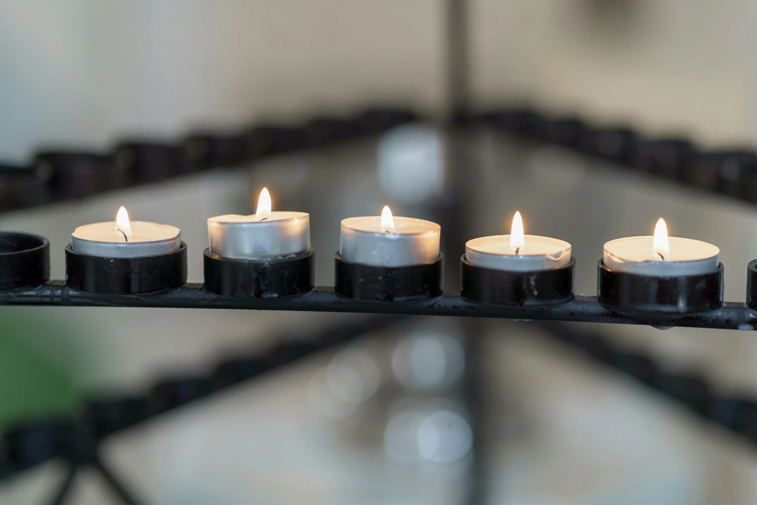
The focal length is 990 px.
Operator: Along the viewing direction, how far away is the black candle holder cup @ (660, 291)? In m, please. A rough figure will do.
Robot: ~0.32 m.
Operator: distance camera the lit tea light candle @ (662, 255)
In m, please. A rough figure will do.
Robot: ~0.33 m.
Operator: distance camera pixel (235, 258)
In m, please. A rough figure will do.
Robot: ~0.33 m.
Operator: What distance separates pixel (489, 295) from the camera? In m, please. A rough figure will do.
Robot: ~0.33 m.
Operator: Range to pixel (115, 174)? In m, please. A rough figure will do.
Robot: ~0.42 m.
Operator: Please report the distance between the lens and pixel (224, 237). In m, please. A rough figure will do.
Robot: ~0.34 m.
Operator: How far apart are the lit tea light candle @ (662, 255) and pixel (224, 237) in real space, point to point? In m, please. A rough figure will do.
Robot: ~0.15 m.
